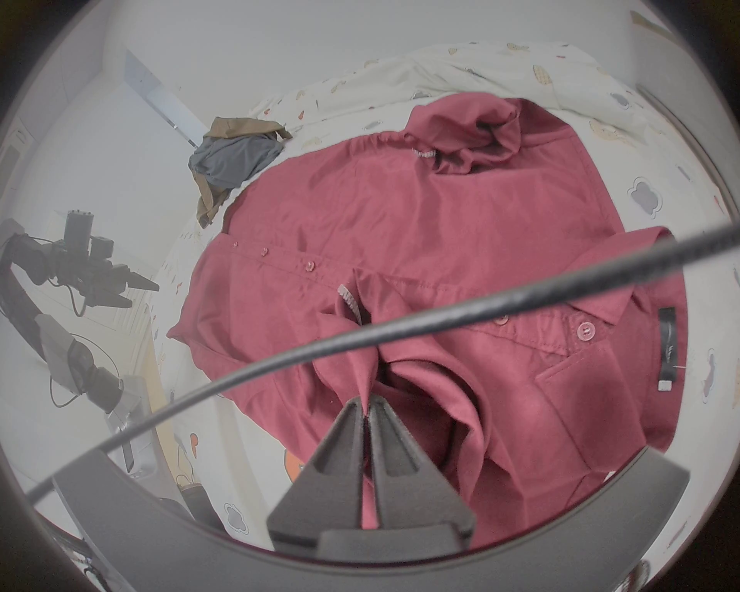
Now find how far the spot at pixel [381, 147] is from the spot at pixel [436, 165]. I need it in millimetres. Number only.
126
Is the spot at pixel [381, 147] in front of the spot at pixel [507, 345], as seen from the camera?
nope
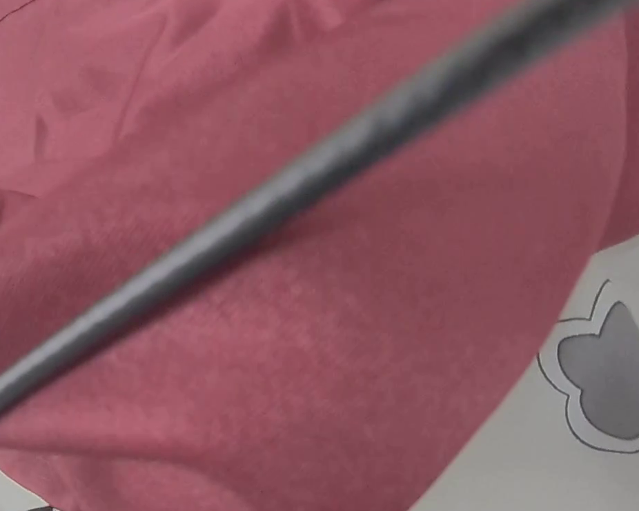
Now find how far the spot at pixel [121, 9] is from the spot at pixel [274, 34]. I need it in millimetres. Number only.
83
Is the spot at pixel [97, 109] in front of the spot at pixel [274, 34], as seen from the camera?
nope
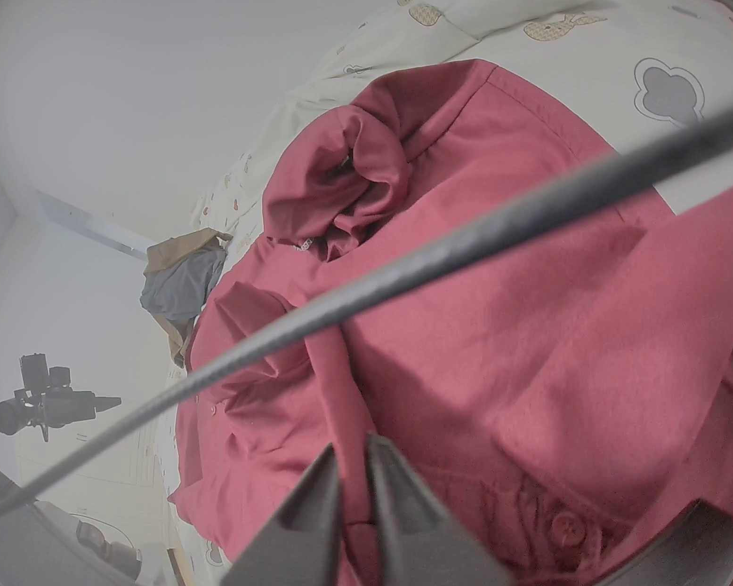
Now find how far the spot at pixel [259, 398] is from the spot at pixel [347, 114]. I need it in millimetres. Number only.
187
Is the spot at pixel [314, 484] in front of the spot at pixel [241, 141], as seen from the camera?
yep
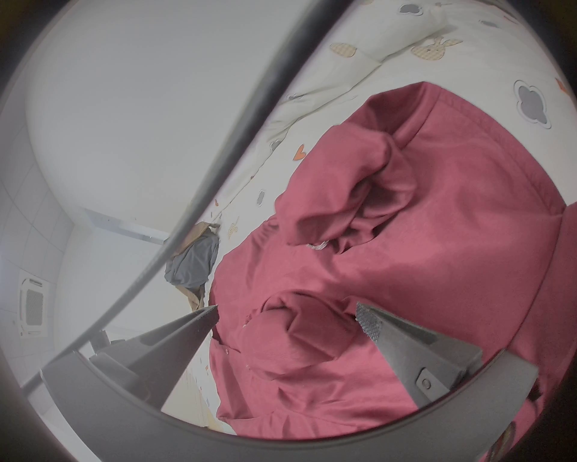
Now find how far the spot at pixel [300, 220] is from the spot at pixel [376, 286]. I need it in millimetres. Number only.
81
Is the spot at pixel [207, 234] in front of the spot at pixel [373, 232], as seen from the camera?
nope
